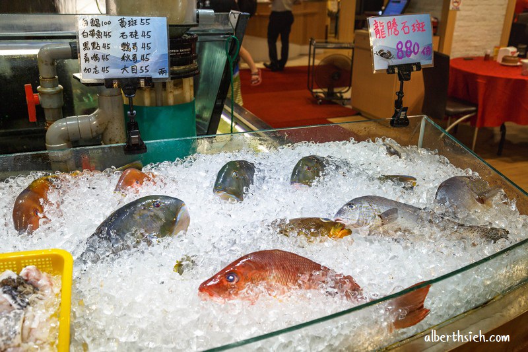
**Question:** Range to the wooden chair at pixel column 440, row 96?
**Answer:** 15.7 ft

